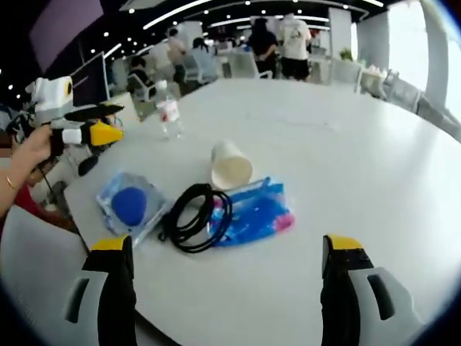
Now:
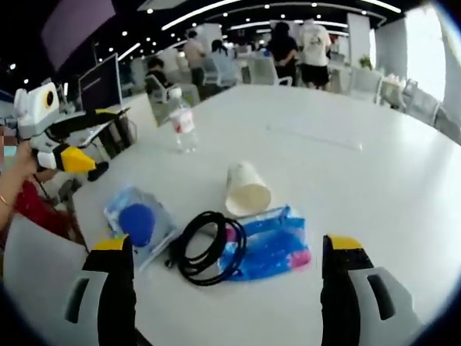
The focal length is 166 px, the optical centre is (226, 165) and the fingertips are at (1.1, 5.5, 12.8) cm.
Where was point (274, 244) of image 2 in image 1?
[257, 208]
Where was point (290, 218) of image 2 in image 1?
[270, 185]
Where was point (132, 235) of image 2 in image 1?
[126, 216]
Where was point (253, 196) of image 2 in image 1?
[235, 168]
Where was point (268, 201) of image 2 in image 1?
[250, 172]
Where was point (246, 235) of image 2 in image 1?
[231, 202]
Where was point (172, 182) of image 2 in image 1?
[161, 165]
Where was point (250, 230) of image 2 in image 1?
[235, 199]
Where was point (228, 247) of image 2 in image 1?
[216, 212]
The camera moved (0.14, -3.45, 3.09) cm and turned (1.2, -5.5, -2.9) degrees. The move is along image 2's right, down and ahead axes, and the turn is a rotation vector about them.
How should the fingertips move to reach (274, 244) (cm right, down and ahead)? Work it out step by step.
Same point in image 1: (257, 208)
Lens distortion: too large to triangulate
Depth by eye ~ 19.3 cm
Right of the camera ~ 6.3 cm
Down from the camera ~ 10.3 cm
Offset = (right, down, depth) - fingertips = (6.3, 10.3, 19.3) - (1.1, 5.5, 12.8) = (5.2, 4.8, 6.5) cm
Between the fingers? no
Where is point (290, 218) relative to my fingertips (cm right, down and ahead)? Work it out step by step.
Same point in image 1: (270, 185)
Lens distortion: too large to triangulate
Depth by eye ~ 20.6 cm
Right of the camera ~ 8.7 cm
Down from the camera ~ 7.2 cm
Offset = (right, down, depth) - fingertips = (8.7, 7.2, 20.6) - (1.1, 5.5, 12.8) = (7.6, 1.7, 7.8) cm
Between the fingers? no
